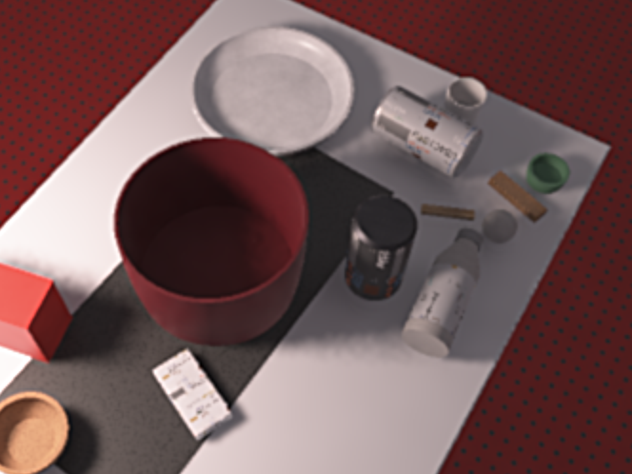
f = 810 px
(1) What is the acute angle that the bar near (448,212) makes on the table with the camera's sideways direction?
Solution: 7 deg
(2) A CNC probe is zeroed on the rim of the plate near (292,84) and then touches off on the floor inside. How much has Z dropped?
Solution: 23 mm
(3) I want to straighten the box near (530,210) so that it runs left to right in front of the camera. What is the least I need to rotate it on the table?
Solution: 48 deg
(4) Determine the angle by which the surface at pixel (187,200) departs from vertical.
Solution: 7 deg
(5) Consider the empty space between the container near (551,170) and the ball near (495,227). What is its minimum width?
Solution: 63 mm
